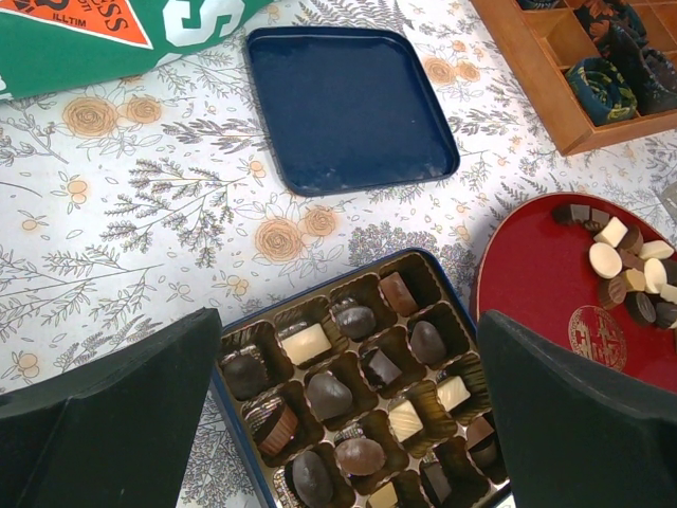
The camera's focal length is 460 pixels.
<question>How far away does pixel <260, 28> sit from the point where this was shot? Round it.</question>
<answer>It's about 18 in away.</answer>
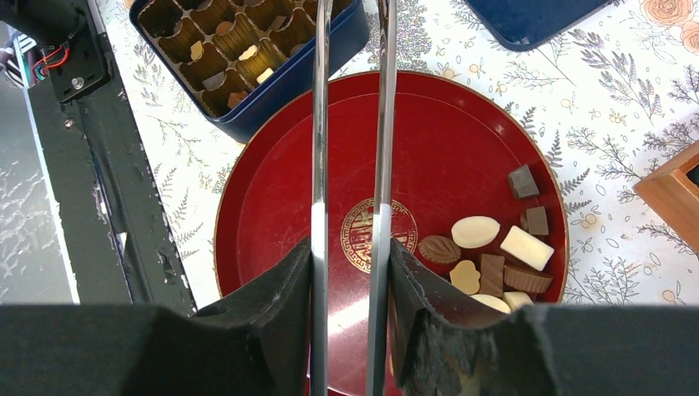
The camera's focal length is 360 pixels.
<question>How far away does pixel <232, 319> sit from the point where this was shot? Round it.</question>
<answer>It's about 3 in away.</answer>
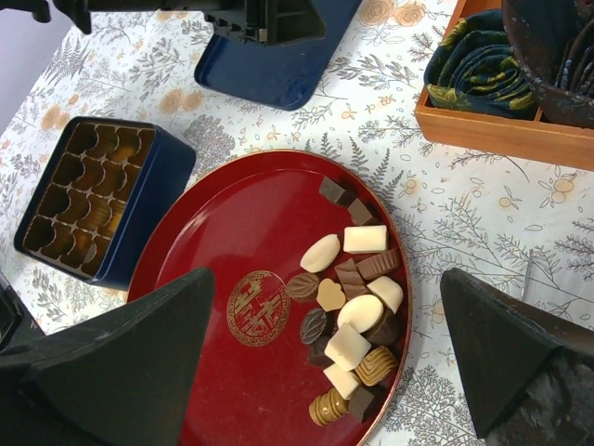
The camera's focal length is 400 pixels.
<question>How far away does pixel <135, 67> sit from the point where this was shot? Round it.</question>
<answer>It's about 24 in away.</answer>
